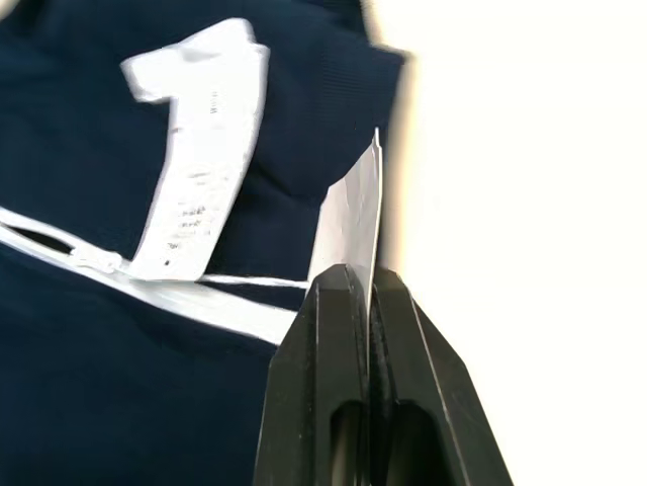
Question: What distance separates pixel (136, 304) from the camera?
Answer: around 6.3 in

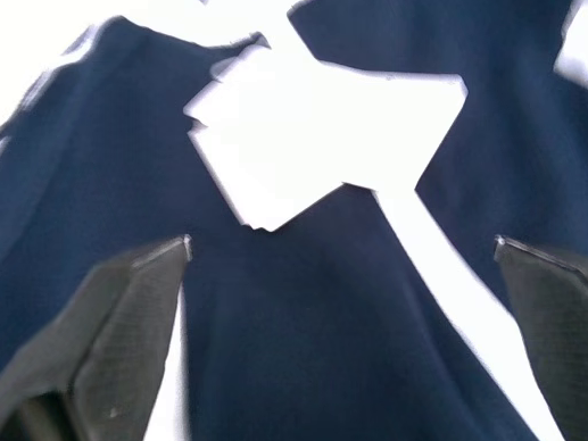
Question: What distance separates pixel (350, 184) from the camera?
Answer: around 6.5 in

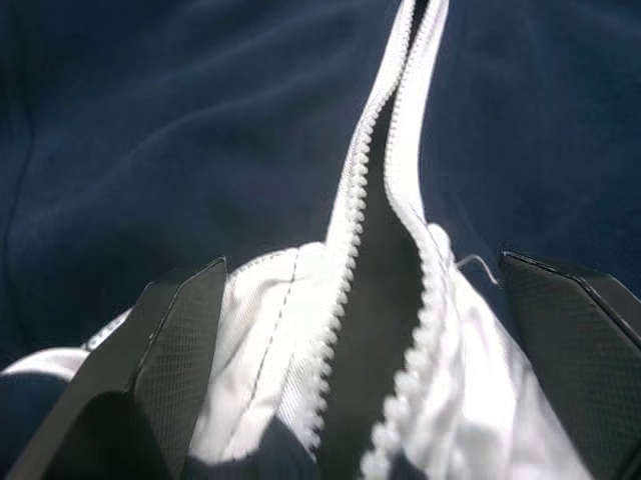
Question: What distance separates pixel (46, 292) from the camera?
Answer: around 3.9 in

